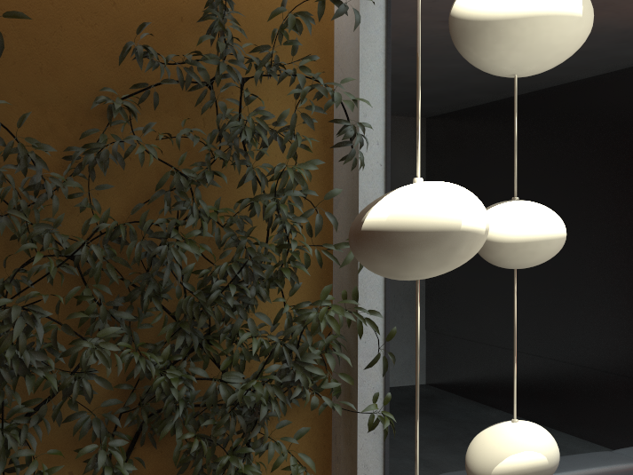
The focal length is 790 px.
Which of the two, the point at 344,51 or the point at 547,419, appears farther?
the point at 547,419

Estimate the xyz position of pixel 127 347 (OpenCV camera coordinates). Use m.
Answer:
(-0.70, 0.41, 2.94)

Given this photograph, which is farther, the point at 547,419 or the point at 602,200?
the point at 547,419

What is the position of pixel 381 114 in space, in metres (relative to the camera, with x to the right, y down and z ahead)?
(0.26, -0.50, 3.15)

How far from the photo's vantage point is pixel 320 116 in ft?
10.9

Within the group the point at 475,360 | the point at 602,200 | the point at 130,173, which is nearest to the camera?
the point at 130,173

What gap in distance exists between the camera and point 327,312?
3.01 meters

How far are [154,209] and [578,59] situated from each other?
12.9 feet

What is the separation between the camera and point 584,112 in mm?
6465

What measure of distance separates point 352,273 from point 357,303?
319 mm

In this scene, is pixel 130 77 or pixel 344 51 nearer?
pixel 130 77

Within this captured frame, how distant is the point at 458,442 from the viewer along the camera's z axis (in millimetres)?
6432

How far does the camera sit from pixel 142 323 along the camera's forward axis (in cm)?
304

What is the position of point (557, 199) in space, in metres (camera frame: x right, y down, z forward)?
(2.09, -0.33, 6.79)

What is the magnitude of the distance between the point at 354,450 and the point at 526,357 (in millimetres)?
4435

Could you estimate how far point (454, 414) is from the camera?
742 centimetres

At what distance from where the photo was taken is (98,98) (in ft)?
9.30

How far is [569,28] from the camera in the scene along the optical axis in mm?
640

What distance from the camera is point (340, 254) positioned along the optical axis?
3273 millimetres

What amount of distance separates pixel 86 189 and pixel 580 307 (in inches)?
188

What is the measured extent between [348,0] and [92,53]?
1.04 metres

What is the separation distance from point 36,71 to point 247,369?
54.9 inches

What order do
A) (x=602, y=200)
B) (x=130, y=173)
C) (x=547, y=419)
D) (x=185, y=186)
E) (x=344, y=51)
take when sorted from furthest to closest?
(x=547, y=419) > (x=602, y=200) > (x=344, y=51) > (x=130, y=173) > (x=185, y=186)
